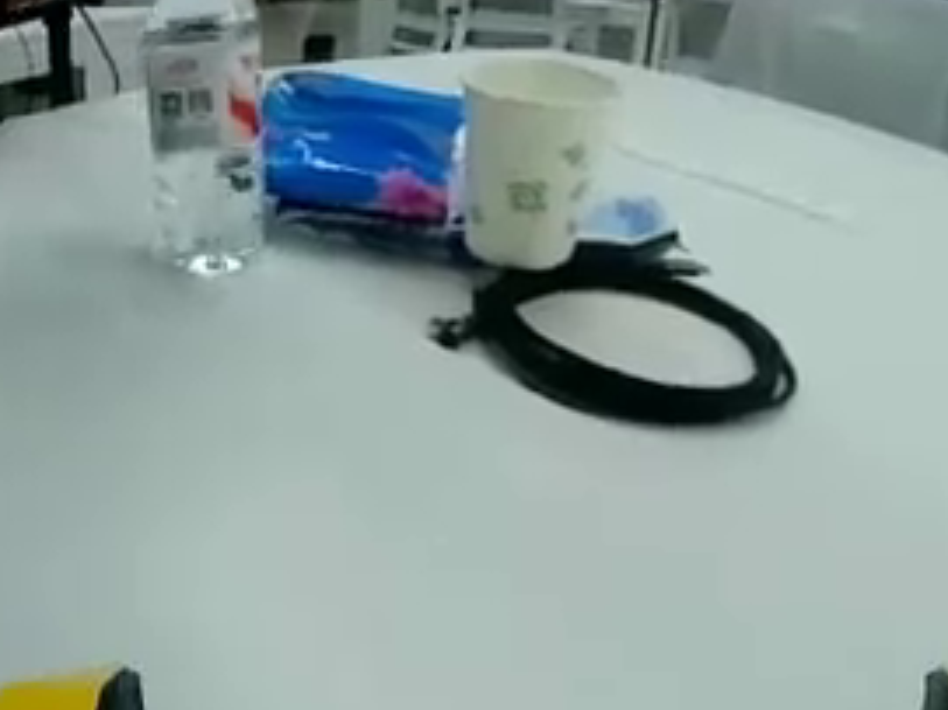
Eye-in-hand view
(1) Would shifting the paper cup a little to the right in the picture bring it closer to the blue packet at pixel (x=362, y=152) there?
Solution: No
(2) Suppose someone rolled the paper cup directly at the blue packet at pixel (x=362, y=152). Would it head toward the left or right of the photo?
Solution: Left
